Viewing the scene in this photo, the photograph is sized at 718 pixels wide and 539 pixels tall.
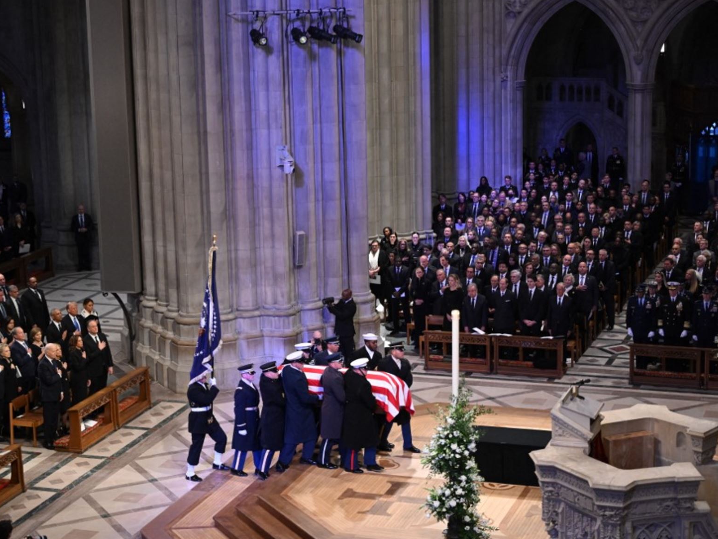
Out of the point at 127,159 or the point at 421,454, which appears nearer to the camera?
the point at 421,454

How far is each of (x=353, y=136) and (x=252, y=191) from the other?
196 centimetres

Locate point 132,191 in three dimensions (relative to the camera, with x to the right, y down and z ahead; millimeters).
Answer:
(-3762, -1289, 21076)

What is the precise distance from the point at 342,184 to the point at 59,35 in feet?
38.6

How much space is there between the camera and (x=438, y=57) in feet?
110

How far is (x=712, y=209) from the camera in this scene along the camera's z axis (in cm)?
2871

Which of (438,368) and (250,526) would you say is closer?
(250,526)

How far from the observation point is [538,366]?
20.7 meters

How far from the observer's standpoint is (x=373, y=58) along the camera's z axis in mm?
26189

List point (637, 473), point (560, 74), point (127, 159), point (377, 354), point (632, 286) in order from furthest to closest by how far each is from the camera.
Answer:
point (560, 74) > point (632, 286) > point (127, 159) > point (377, 354) > point (637, 473)

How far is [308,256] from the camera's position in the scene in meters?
20.7

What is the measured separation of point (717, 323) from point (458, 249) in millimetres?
6549

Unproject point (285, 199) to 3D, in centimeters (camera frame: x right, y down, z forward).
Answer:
(-117, -112, 2033)

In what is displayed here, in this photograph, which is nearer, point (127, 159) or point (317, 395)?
point (317, 395)

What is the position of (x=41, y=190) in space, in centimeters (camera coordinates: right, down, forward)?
(-771, -193, 3084)

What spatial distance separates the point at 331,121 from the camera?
20636 millimetres

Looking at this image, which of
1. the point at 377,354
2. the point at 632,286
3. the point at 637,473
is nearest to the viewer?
the point at 637,473

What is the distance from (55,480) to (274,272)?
5415 millimetres

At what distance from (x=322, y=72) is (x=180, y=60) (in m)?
2.28

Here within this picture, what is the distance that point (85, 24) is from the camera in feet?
97.2

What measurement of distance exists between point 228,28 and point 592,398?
26.5 ft

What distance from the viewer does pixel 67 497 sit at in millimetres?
15953

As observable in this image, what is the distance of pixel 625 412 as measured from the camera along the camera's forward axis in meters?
12.8
